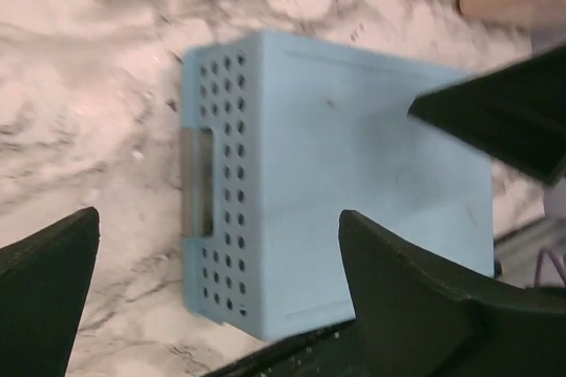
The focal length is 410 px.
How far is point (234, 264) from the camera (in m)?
0.27
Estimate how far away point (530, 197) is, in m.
0.60
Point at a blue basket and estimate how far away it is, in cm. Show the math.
Position in the image: (299, 134)
Edges: (334, 44), (339, 320)
Apparent span = sqrt((339 - 334)^2 + (320 - 44)^2) = 276 px
Physical span ≈ 18.6 cm
Distance = focal length * physical span / apparent span = 410 * 18.6 / 276 = 27.6 cm
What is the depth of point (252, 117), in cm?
24.8
